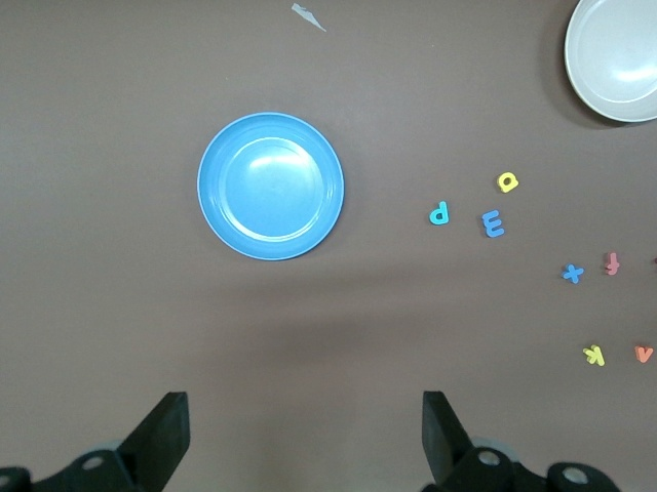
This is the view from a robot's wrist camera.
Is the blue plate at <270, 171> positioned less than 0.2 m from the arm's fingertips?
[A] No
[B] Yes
A
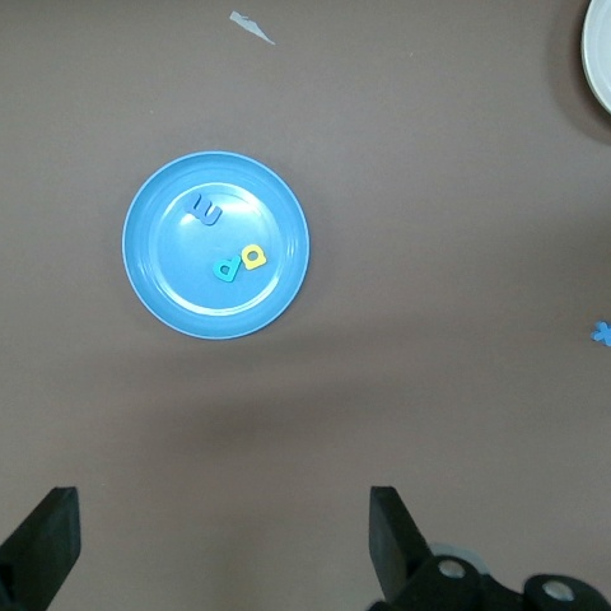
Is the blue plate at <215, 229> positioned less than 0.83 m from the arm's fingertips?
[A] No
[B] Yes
B
